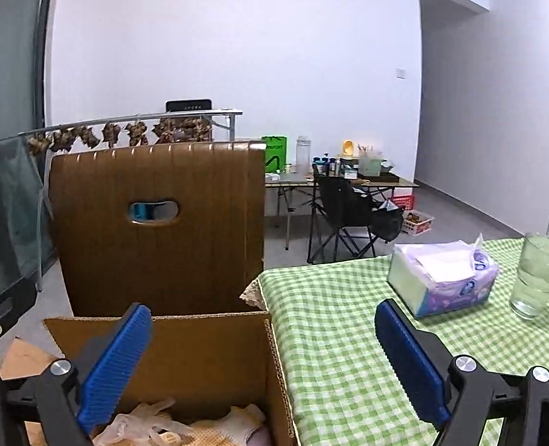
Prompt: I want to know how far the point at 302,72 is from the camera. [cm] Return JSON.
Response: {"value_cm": 219.1}

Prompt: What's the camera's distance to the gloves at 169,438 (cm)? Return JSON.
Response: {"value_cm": 33.5}

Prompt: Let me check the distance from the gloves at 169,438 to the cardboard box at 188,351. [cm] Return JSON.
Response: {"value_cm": 15.6}

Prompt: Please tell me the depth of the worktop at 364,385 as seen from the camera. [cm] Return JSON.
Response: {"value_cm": 25.1}

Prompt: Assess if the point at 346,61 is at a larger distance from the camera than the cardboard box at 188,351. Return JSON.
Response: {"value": true}

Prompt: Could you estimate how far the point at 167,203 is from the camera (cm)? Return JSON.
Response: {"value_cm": 51.6}

